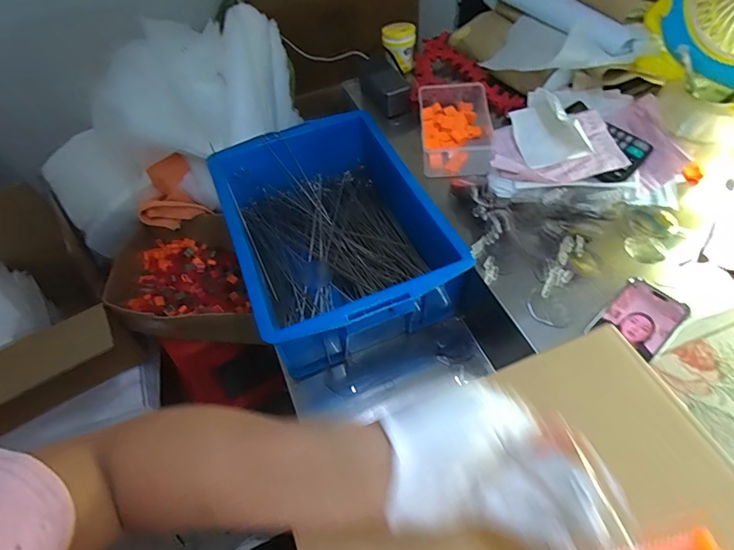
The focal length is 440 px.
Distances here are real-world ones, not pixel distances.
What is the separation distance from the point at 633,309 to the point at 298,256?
0.493 metres

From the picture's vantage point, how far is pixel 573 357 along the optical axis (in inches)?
14.09

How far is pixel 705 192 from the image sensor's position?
68.1cm

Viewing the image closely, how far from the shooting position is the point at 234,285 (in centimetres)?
110.4

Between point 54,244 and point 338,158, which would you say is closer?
point 338,158

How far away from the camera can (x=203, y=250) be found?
1.124m

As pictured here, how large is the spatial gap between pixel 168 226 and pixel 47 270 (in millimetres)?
334

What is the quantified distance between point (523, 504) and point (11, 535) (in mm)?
260

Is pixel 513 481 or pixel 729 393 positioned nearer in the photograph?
pixel 513 481

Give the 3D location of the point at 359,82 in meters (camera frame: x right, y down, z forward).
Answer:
(-0.015, -0.396, 0.899)

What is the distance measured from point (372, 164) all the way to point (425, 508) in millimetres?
754

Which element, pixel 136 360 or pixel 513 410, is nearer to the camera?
pixel 513 410

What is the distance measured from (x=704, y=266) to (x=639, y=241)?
82mm

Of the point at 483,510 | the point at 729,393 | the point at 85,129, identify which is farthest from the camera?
the point at 85,129

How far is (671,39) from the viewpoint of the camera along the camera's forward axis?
0.657 metres

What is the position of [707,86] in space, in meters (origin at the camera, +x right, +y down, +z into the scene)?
(0.551, -0.305, 0.707)

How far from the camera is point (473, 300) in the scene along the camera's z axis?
70.0 cm

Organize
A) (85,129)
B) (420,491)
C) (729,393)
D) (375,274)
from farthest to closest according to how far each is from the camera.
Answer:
(85,129)
(375,274)
(729,393)
(420,491)

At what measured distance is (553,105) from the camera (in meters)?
0.646

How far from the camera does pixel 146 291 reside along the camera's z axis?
3.563ft

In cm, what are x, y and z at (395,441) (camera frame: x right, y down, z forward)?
(1.5, 8.9, 23.5)

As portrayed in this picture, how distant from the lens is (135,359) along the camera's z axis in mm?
1043

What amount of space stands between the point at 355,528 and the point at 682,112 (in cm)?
76.2
